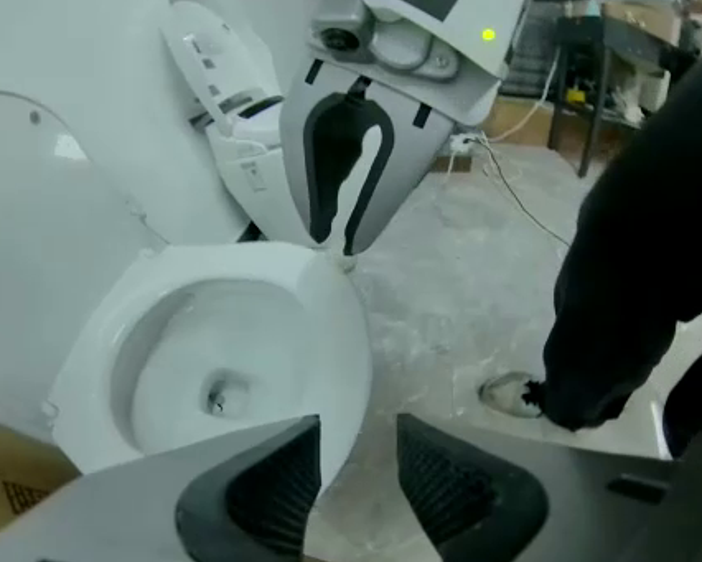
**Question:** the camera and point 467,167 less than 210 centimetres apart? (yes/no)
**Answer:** Yes.

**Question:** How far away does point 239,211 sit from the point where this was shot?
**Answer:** That's 95.9 centimetres.

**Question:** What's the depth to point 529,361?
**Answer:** Point 529,361 sits about 54.2 centimetres away.

